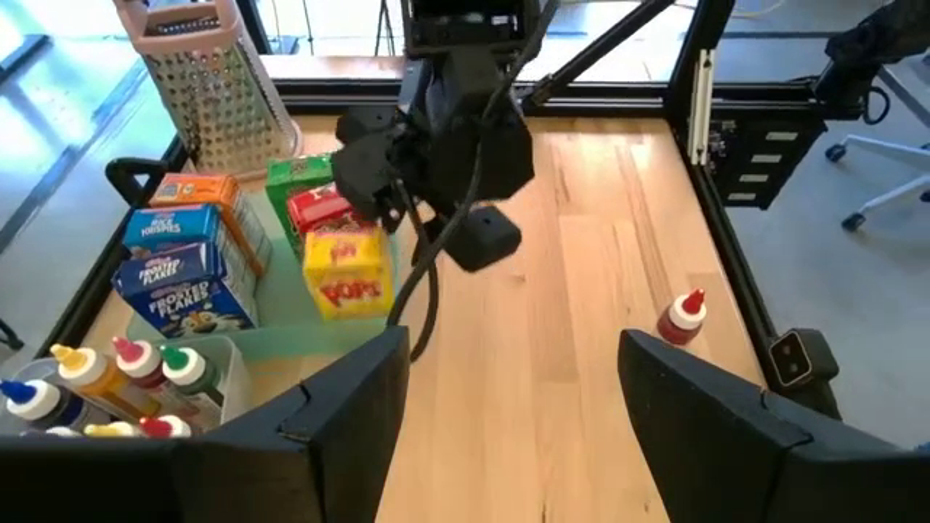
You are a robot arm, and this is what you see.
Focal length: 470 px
After going 100 mm forward, am I still short of the bottle at pixel x=89, y=371? Reply YES or NO.
YES
Give the straight-line distance between the yellow cereal carton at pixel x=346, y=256 and the tool tip. Use a full sentence.
Measured at the fingertips, my distance to the yellow cereal carton is 322 mm.
Compute the distance between the fingertips and the green tray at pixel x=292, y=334. Use a full sentence.
Measured from the fingertips, the green tray is 387 mm away.
need to line up on the bottle at pixel x=89, y=371, how much each way
Use a full sentence.
Before approaching the bottle at pixel x=89, y=371, the arm must first move 317 mm to the left and 152 mm down.
